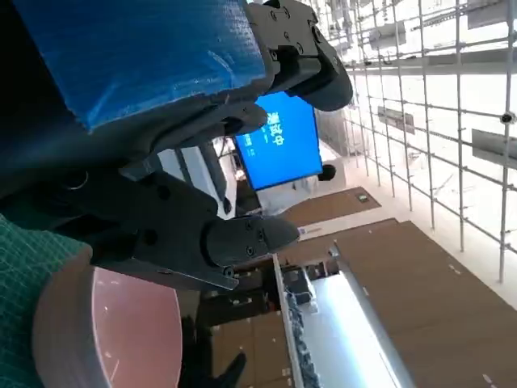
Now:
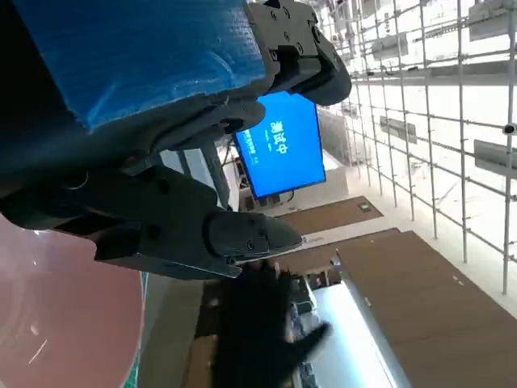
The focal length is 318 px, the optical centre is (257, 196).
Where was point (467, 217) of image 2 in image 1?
[464, 207]
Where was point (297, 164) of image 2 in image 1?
[294, 156]
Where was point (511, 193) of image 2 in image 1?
[508, 182]
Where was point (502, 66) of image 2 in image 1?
[500, 54]
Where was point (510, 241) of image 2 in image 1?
[506, 229]
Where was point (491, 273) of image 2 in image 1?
[488, 262]
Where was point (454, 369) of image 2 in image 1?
[450, 356]
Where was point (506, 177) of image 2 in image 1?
[503, 166]
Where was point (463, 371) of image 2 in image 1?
[459, 358]
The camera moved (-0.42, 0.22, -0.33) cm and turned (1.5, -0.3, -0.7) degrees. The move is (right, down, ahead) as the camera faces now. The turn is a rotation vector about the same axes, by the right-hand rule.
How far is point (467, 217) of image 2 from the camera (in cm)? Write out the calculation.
In image 1: (464, 207)
Lens distortion: small
With the camera's turn undone = (464, 207) rotated by (-1.5, 0.3, 0.7) degrees = (466, 218)
Disparity in x = 466 − 467 = -1 px, too small to triangulate
Depth by eye ≈ 346.8 cm
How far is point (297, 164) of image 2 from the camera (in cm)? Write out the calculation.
In image 1: (294, 156)
Lens distortion: small
With the camera's turn undone = (294, 156) rotated by (-1.5, 0.3, 0.7) degrees = (296, 165)
Disparity in x = 296 − 297 = -1 px, too small to triangulate
Depth by eye ≈ 137.3 cm
